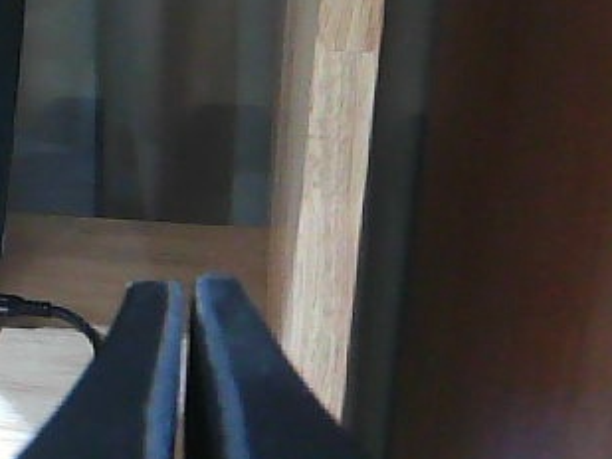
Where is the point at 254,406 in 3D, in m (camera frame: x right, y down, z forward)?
(-0.005, 0.016, 0.090)

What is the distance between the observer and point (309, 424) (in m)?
0.088

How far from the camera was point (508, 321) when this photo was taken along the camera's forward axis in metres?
0.623

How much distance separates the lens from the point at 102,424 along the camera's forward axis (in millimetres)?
84

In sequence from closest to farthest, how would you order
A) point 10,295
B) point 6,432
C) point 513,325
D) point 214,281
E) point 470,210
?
point 214,281 → point 6,432 → point 10,295 → point 513,325 → point 470,210

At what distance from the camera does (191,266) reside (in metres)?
0.581

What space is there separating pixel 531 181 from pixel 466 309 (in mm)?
169

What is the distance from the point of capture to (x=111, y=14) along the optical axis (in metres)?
0.645

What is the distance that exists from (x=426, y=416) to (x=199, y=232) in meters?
0.260

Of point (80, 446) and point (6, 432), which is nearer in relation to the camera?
point (80, 446)

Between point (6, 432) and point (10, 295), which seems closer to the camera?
point (6, 432)

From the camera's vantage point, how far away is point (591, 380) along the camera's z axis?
496 millimetres

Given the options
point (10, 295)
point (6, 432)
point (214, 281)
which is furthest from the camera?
point (10, 295)

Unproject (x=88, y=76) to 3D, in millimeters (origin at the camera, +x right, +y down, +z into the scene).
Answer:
(-150, -105, 659)

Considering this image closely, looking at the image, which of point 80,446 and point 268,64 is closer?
point 80,446

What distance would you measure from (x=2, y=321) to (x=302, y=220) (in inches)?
10.05

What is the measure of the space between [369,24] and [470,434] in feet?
1.548

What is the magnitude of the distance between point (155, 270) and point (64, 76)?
17.2cm

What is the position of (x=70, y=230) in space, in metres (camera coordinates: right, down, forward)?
(-0.149, 0.002, 0.615)

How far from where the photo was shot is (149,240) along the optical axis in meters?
0.611

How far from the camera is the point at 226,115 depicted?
0.694 meters

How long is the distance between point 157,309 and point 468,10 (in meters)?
0.605

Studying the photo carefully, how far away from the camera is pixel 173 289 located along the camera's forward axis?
114 millimetres
